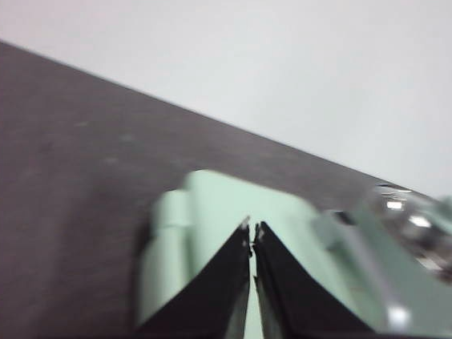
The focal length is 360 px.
Q: left/right distance from the fingertips to the flat griddle cover at (223, 211)
A: Just about 2.9 cm to the left.
Q: What's the approach-axis offset to the flat griddle cover at (223, 211) from the fingertips?
A: 19.5 cm more.
